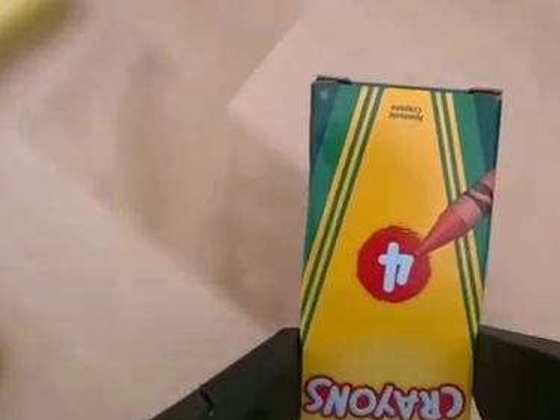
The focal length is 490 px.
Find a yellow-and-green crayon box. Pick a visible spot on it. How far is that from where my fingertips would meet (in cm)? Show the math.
Where the fingertips would meet: pixel (391, 348), depth ≈ 10.9 cm
Yellow-and-green crayon box: pixel (403, 141), depth ≈ 9.2 cm
Ahead = object depth - fingertip depth = 9.2 - 10.9 = -1.7 cm
Right of the fingertips ≈ 0.1 cm
Down from the fingertips ≈ -4.2 cm
Total distance = √(ahead² + right² + down²) = √((-1.7)² + 0.1² + (-4.2)²) = 4.5 cm
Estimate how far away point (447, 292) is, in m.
0.09
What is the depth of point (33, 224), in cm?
15.5
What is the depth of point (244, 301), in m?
0.15
